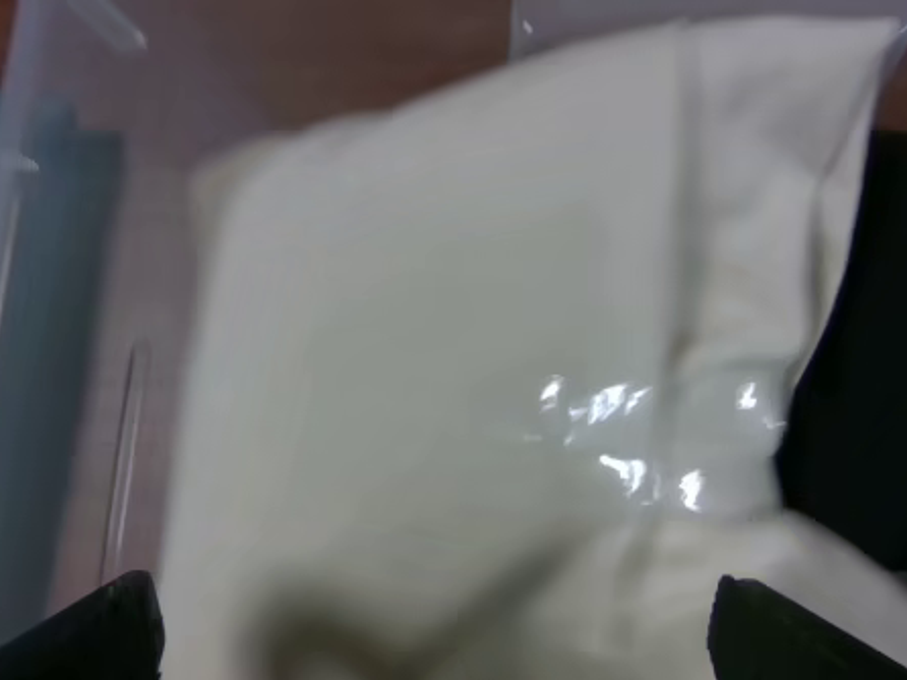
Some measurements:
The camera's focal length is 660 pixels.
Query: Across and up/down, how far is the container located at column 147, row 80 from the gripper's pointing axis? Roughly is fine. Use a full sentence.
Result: The alignment correction needed for the container located at column 147, row 80 in gripper coordinates is 13 cm to the left and 6 cm up.
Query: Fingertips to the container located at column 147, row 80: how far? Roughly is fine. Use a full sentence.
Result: The gap from the gripper tips to the container located at column 147, row 80 is around 28 cm.
